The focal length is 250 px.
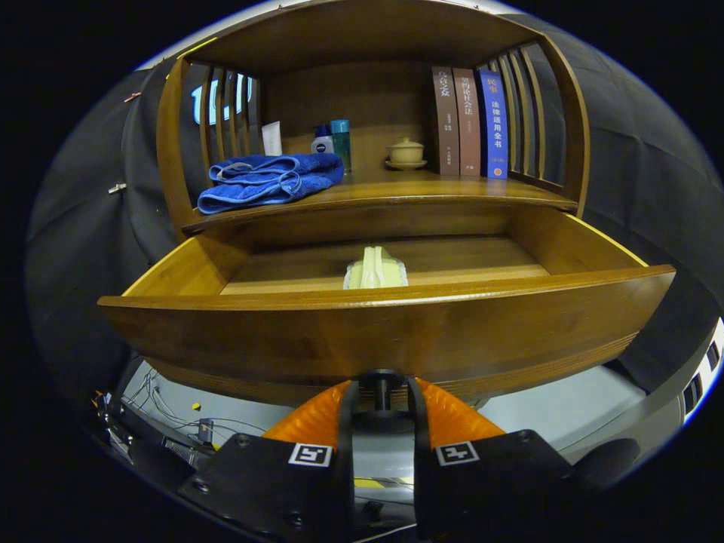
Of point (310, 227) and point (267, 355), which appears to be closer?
point (267, 355)

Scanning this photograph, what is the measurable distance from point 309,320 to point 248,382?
89 mm

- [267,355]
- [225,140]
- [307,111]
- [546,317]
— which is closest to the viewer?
[546,317]

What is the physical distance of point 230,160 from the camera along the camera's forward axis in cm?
30.9

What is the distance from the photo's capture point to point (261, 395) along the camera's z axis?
14.0 cm

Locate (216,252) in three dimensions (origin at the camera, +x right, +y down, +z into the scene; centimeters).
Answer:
(-21.5, -3.4, 31.8)

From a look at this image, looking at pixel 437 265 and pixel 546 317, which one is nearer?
pixel 546 317

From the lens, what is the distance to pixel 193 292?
0.261 m

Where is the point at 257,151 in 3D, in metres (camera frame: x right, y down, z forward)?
(-0.238, -0.306, 0.451)

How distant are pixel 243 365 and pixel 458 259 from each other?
30.2cm

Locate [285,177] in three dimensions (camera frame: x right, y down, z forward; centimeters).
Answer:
(-9.8, -13.5, 27.9)

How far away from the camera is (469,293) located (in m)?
0.099

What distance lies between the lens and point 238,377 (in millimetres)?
140

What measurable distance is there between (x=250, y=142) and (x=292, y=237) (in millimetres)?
273

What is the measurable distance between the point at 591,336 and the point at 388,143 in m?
0.561

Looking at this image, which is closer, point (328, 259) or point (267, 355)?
point (267, 355)

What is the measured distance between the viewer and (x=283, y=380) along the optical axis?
0.444 feet

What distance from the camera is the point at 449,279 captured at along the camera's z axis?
291mm

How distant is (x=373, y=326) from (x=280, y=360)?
2.40 inches

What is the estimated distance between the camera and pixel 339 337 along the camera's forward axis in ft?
0.367

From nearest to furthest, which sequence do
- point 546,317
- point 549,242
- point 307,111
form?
point 546,317, point 549,242, point 307,111

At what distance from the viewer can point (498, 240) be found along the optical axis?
14.55 inches

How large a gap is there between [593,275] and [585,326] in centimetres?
3.8
